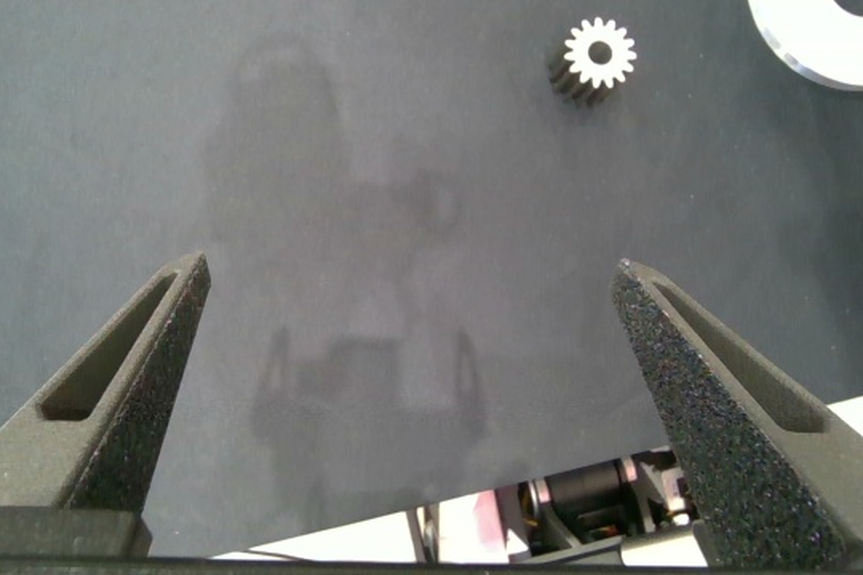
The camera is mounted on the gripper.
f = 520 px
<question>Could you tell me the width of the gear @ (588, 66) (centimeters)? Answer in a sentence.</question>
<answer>My estimate is 4.1 cm.</answer>
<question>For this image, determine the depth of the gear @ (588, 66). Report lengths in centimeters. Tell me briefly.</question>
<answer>30.0 cm or so.</answer>
